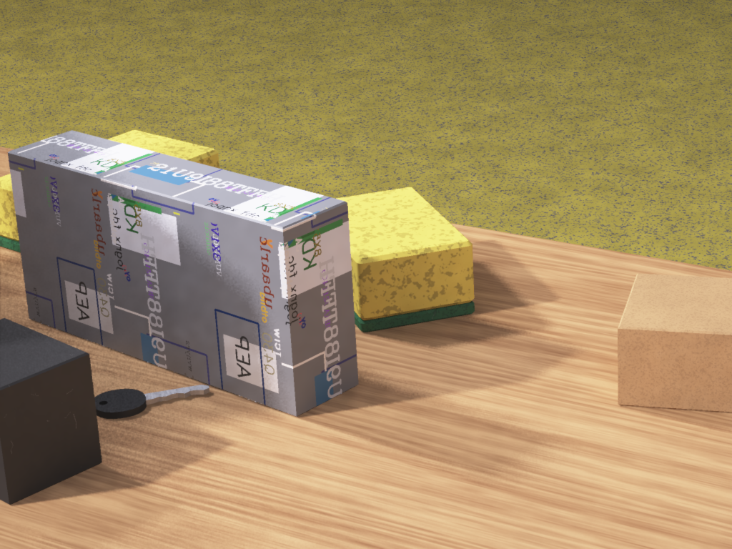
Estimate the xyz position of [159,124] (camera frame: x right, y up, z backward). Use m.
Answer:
(-0.360, 0.263, -3.308)

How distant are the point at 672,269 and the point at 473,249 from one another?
0.109m

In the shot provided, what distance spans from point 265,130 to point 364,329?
234.1 cm

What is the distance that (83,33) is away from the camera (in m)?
3.930

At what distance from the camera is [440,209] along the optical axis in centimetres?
283.3

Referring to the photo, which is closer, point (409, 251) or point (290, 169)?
point (409, 251)

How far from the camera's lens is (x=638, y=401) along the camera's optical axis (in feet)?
2.729

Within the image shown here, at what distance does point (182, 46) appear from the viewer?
12.422ft

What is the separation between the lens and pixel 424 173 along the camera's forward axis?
2.989 m

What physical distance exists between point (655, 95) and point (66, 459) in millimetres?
2624

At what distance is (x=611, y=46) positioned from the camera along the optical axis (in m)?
3.619

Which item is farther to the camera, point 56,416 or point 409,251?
point 409,251

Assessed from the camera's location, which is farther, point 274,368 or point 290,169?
point 290,169

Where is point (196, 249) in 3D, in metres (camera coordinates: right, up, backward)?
(-0.076, 0.011, -0.852)

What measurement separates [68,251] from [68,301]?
0.028m

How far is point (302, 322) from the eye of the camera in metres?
0.830

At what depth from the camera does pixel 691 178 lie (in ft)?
9.519

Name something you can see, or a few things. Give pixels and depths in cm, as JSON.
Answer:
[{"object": "key", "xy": [138, 400], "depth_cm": 85.8}]
